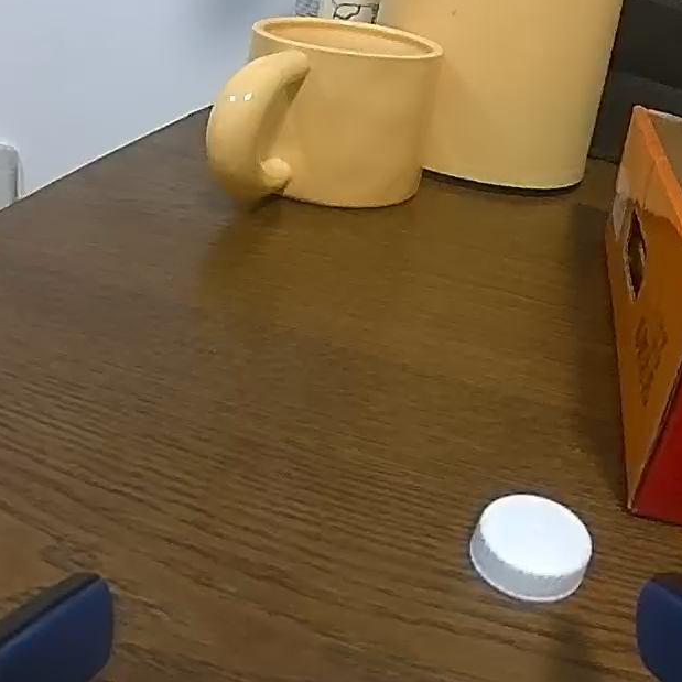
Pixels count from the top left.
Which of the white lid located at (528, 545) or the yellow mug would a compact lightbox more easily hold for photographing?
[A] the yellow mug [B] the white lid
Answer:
B
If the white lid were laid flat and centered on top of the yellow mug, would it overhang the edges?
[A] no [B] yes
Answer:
A
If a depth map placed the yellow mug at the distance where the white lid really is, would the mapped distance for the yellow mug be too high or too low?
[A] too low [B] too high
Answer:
A
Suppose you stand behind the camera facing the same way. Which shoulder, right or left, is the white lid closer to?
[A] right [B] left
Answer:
A
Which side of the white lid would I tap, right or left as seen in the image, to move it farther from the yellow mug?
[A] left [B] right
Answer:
A
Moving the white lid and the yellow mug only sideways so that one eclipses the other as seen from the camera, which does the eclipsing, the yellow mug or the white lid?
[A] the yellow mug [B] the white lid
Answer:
B
